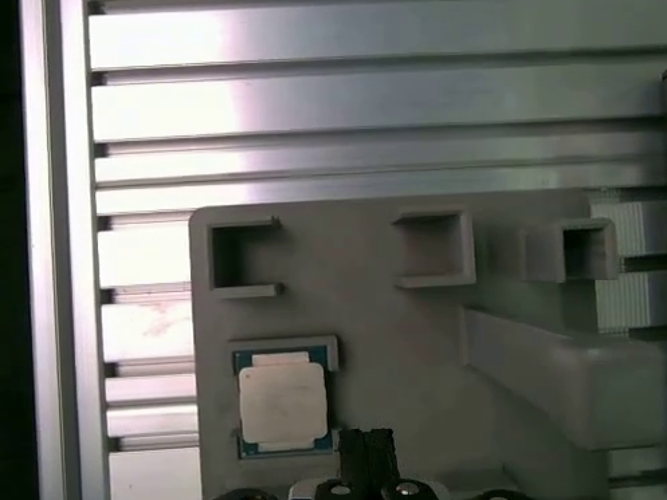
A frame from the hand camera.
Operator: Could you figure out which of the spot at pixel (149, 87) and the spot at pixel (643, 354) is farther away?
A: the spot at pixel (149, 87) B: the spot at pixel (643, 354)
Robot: A
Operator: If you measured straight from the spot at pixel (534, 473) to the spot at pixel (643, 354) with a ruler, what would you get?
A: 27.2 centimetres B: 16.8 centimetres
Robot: B
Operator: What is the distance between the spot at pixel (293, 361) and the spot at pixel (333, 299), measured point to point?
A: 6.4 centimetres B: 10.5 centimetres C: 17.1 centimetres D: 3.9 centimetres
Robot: D
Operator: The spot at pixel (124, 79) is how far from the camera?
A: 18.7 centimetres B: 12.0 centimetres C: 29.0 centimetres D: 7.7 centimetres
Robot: C
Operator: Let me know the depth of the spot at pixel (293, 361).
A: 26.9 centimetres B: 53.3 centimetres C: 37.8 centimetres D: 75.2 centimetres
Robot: A
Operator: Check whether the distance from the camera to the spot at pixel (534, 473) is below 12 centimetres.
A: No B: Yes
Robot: A
